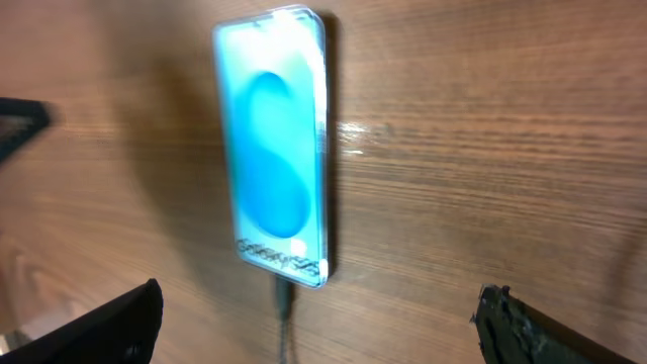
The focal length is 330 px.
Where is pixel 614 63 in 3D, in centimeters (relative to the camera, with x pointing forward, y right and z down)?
(10.8, 9.7, -3.9)

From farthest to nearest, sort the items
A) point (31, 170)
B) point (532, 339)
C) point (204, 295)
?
point (31, 170) > point (204, 295) > point (532, 339)

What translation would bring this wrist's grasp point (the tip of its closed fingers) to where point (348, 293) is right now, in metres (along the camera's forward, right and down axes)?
(0.096, 0.016, 0.031)

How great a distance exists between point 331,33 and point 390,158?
66mm

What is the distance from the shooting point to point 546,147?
0.404 ft

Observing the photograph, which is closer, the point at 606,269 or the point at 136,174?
the point at 606,269

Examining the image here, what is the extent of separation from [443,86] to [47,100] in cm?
39.4

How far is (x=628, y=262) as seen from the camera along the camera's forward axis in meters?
0.119

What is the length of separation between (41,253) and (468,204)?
58.4cm

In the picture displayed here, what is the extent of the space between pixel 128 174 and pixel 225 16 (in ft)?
0.578

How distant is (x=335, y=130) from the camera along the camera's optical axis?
0.169 metres

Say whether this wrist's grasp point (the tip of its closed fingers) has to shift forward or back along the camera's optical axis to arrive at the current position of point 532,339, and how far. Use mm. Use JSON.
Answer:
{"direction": "back", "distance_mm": 24}

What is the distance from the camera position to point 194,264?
0.880 ft

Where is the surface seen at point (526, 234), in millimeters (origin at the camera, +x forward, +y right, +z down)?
(134, 85, 22)

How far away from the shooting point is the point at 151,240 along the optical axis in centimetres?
29.6

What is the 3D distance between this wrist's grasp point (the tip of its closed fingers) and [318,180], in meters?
0.083

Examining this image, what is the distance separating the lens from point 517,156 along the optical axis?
12.9 cm

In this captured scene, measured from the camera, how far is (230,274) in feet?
0.806

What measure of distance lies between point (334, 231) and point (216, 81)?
0.117 metres

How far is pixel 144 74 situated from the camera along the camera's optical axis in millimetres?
241

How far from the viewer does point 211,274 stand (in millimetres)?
258

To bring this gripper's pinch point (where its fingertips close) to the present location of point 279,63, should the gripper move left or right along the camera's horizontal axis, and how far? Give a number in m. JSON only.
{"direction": "left", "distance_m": 0.020}

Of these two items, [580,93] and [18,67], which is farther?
[18,67]

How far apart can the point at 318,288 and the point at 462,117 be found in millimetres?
129

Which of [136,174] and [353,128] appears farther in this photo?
[136,174]

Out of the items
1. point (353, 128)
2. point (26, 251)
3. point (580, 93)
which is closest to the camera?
point (580, 93)

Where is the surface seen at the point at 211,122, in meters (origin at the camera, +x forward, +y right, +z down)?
(0.215, -0.071, -0.038)
